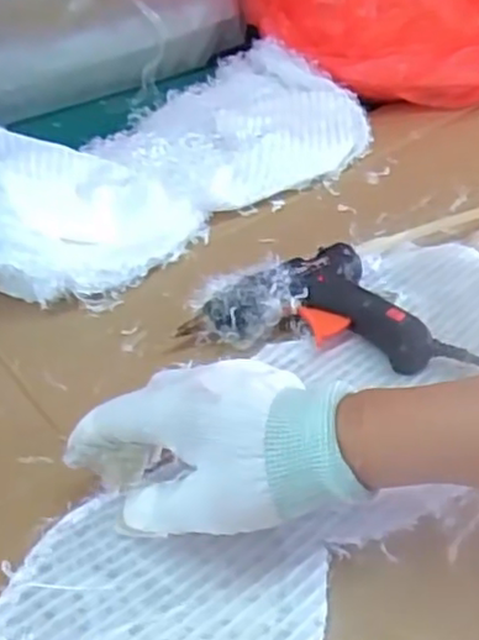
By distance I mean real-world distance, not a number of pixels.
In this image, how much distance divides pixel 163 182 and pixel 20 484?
0.242 metres

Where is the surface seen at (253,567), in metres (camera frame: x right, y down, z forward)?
(0.006, 0.110, 0.333)

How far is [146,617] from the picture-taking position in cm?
31.9

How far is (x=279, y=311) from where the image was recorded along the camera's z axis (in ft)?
1.424

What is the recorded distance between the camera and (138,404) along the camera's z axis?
327 millimetres

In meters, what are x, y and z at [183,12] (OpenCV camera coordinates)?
(-0.050, -0.277, 0.694)

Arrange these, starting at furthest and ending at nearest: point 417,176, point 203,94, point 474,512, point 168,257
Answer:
point 203,94
point 417,176
point 168,257
point 474,512

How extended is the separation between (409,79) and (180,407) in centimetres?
43.1

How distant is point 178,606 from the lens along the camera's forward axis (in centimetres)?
32.2

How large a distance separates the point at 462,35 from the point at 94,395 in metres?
0.409

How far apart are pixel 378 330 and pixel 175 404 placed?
0.154m

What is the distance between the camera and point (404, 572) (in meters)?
0.327

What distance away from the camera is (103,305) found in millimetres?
474

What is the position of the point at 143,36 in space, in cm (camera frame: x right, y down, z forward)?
(-8.5, -25.3, 68.9)

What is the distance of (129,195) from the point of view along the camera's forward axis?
0.513m

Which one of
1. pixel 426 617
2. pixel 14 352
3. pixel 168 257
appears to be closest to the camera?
pixel 426 617

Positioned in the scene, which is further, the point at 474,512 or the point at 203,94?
the point at 203,94

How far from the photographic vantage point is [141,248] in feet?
1.632

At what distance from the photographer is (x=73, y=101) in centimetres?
69.8

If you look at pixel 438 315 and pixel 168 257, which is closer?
pixel 438 315

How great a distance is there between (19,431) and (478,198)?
35.6cm

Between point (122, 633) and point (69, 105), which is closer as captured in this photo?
point (122, 633)

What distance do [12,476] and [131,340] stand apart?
10.8 centimetres
